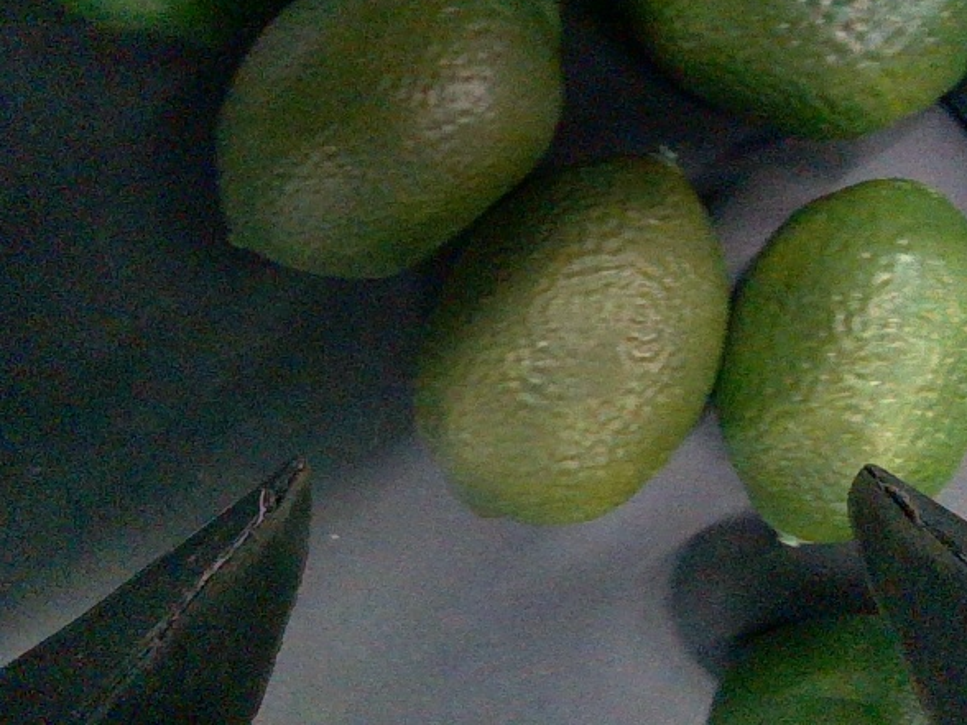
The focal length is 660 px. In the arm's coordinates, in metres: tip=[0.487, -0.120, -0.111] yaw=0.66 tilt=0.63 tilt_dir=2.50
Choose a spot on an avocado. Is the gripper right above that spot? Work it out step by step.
Avocado: pixel (574, 339)
Going straight down, the gripper lands at: (595, 462)
Error right in the picture ~ -0.004 m
Error up in the picture ~ 0.024 m
Picture right, in the arm's axes = (cos(yaw), sin(yaw)) = (cos(0.66), sin(0.66)) = (0.790, 0.613)
Picture up, in the arm's axes = (-sin(yaw), cos(yaw)) = (-0.613, 0.790)
Move = error right * picture right + error up * picture up = -0.004 * (0.790, 0.613) + 0.024 * (-0.613, 0.790) = (-0.018, 0.017) m
Target = tip + move = (0.487, -0.120) + (-0.018, 0.017) = (0.469, -0.103) m
Length of the move = sqrt((-0.018)**2 + 0.017**2) = 0.025 m
Lined up (within 0.02 m)? 0.025 >= 0.02, so no
